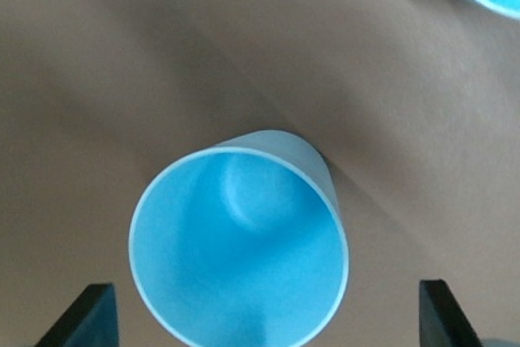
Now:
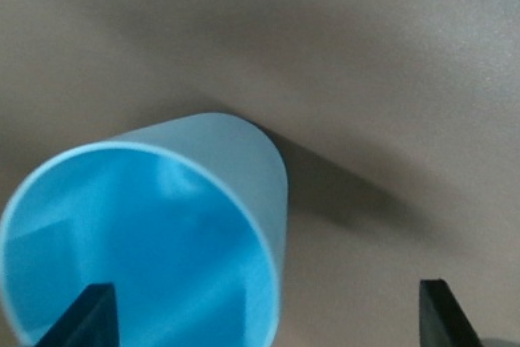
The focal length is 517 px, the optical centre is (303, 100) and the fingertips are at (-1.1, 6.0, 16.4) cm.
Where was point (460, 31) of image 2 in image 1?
[497, 122]
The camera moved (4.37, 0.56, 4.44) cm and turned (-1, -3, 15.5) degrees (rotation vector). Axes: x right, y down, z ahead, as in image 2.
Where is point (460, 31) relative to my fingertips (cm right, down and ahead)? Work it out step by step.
Match in image 1: (497, 122)
Lens distortion: small
Corrected for the turn = (497, 122) rotated by (1, 3, -15.5) degrees = (526, 56)
Shift in x = 526 - 460 = 66 px
Pixels from centre = 526 - 303 = 223 px
Depth = (focal length * move right - pixels from centre * move ahead) / shift = (517 * 4.37 - 223 * 4.44) / 66 = (2259.29 - 990.12) / 66 = 1269.17 / 66 = 19.2 cm
Right of the camera = (x - centre x) * depth / focal length = (460 - 303) * 19.2 / 517 = 5.8 cm
Down from the camera = (y - centre y) * depth / focal length = (31 - 100) * 19.2 / 517 = -2.6 cm
Offset = (right, down, depth) - fingertips = (5.8, -2.6, 19.2) - (-1.1, 6.0, 16.4) = (6.9, -8.6, 2.8) cm
Is that point where the fingertips would close? no
